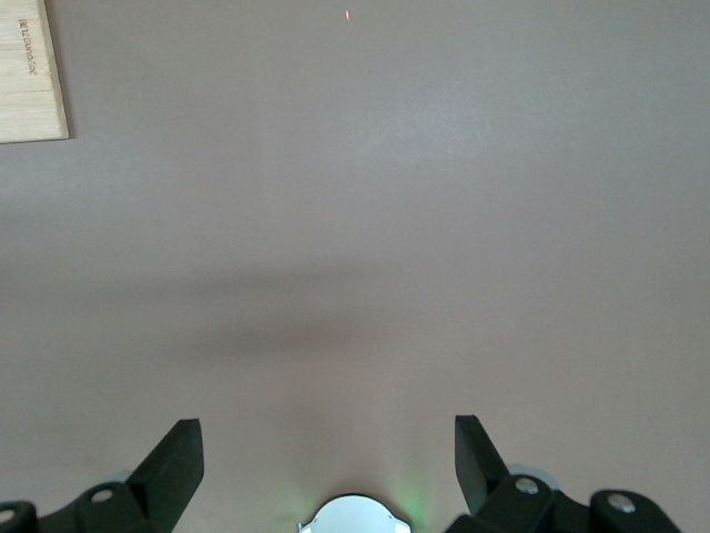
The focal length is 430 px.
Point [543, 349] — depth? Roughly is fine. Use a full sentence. Relative to the camera, point [543, 349] sits at a depth of 0.66 m.
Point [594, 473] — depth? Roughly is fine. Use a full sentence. Relative to the camera, point [594, 473] sits at a depth of 0.69 m.
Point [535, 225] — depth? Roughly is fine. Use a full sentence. Relative to the camera, point [535, 225] sits at a depth of 0.63 m.
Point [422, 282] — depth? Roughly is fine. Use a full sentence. Relative to the camera, point [422, 282] sits at a depth of 0.65 m.
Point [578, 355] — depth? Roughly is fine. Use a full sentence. Relative to the camera, point [578, 355] sits at a depth of 0.66 m.
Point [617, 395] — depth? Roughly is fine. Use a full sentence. Relative to the camera, point [617, 395] sits at a depth of 0.67 m.
